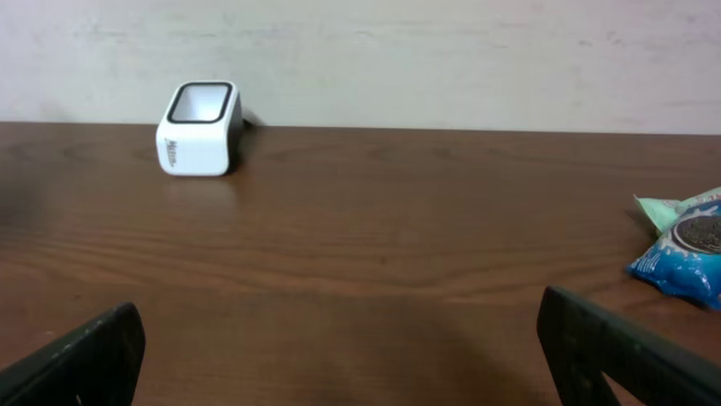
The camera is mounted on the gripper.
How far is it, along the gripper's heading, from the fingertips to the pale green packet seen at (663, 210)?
Roughly 26.0cm.
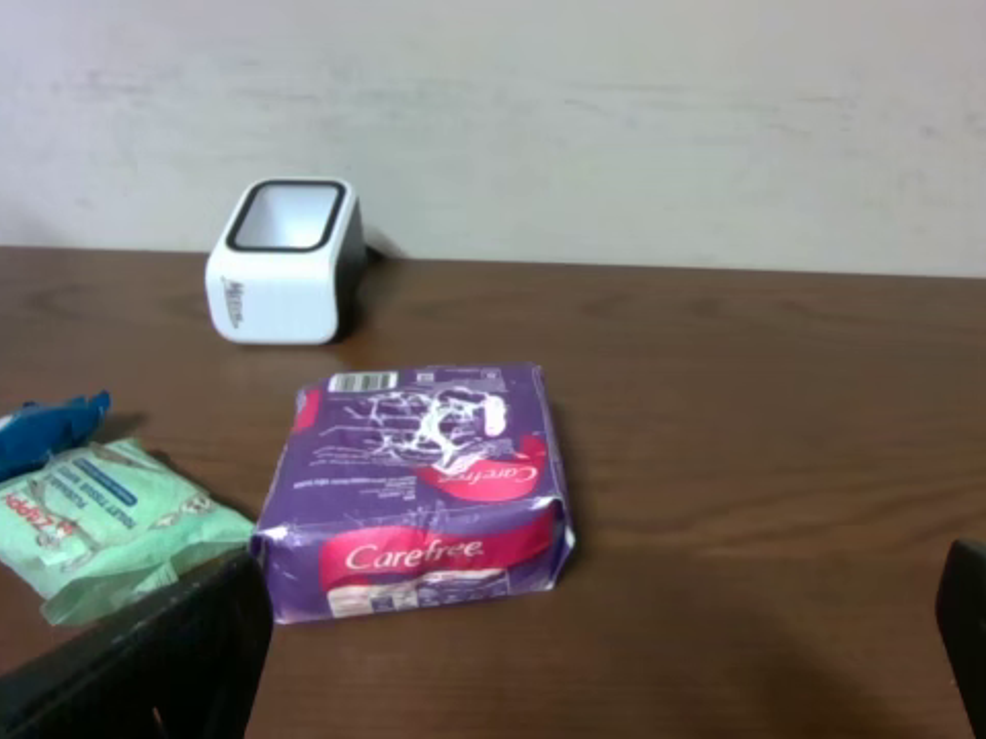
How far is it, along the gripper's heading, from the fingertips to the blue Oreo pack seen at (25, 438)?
Roughly 20.9cm.
